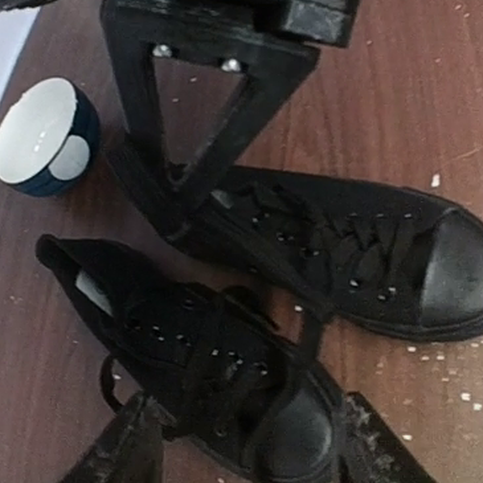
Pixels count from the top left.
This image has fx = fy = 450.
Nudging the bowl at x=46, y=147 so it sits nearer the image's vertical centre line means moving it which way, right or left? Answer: right
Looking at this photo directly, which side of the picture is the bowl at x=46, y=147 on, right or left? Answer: left
